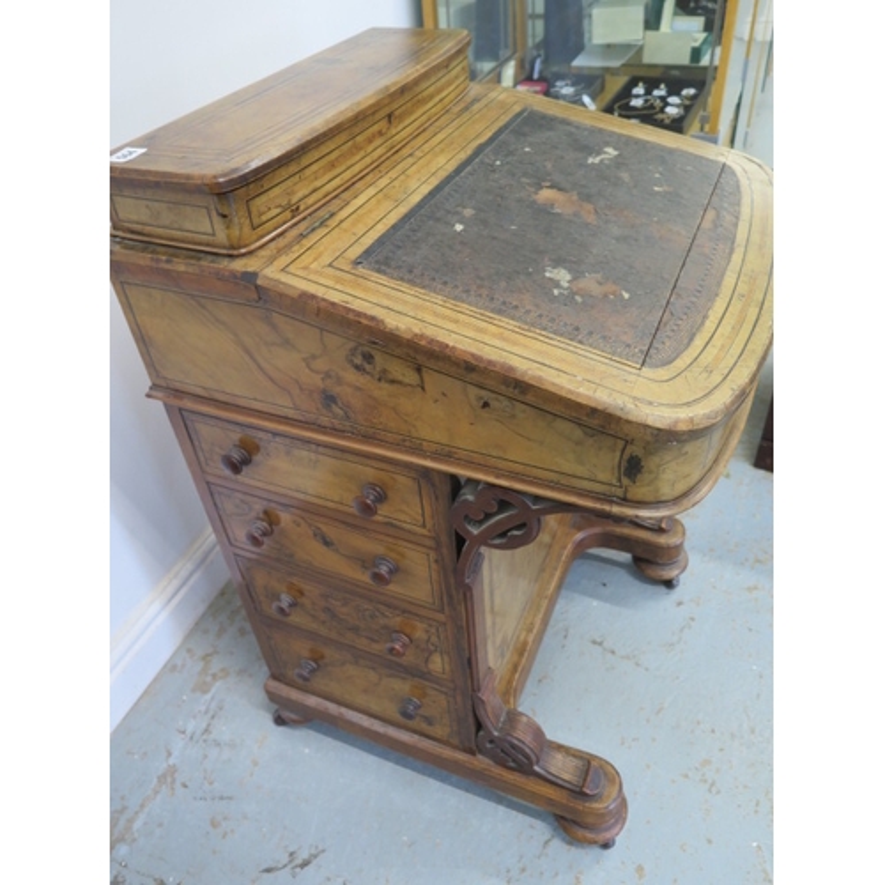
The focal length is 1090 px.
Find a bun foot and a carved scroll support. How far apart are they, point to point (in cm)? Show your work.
Bun foot: at (584, 832), depth ≈ 136.5 cm
Carved scroll support: at (508, 723), depth ≈ 136.1 cm
Difference across the image ≈ 16.9 cm
Depth difference = 136.5 − 136.1 = 0.4 cm
Total distance = √(difference across the image² + depth difference²) = √(16.9² + 0.4²) = 16.9 cm
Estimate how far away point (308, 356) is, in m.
1.019
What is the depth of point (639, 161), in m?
1.246
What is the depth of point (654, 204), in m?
1.161
